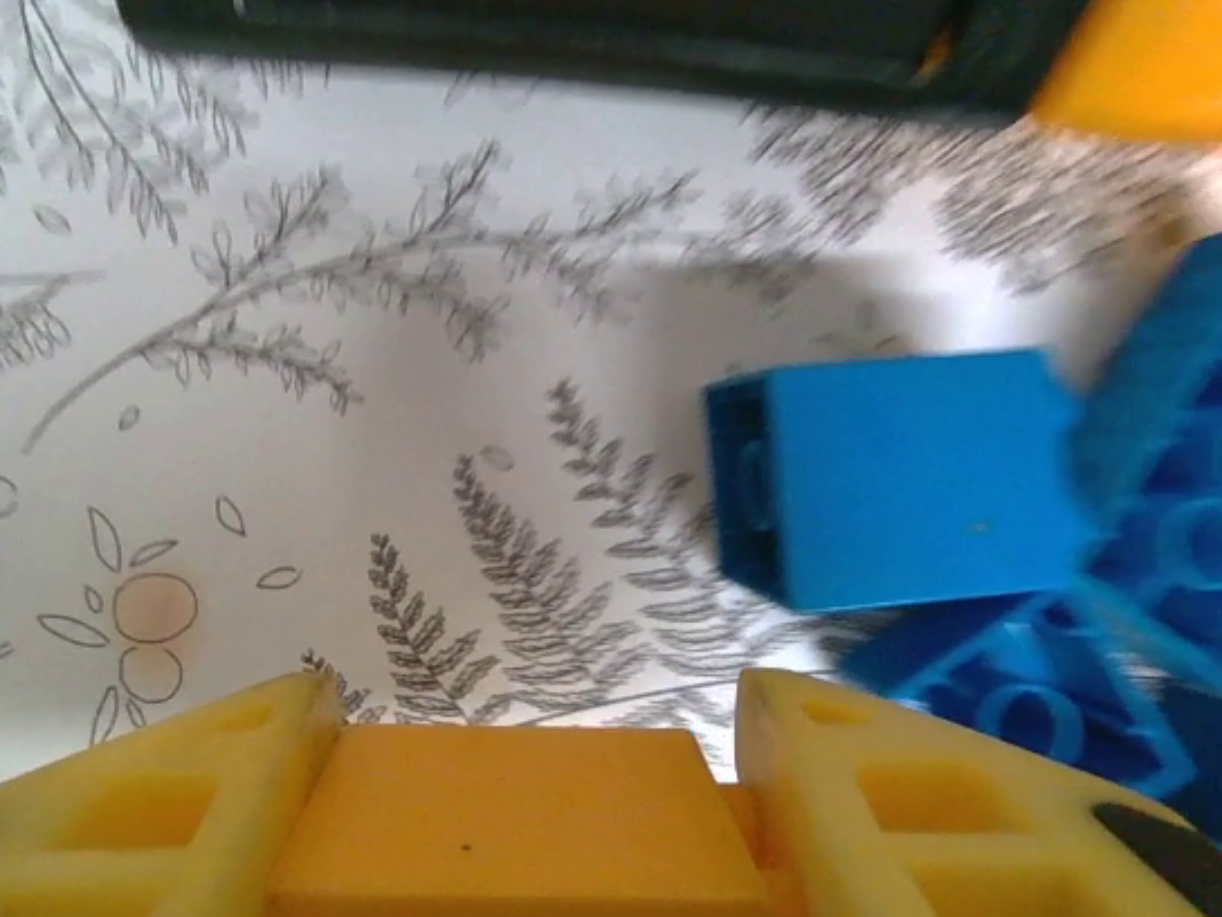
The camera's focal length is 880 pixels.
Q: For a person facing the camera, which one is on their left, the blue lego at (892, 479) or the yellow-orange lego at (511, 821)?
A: the blue lego
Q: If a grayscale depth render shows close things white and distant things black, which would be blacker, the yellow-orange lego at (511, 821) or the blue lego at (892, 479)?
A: the blue lego
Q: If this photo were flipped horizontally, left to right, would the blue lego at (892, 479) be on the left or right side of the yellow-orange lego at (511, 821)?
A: left
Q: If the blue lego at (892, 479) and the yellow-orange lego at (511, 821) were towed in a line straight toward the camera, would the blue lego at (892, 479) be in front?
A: no
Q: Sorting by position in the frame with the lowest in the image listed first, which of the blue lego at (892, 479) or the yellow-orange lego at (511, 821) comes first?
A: the yellow-orange lego
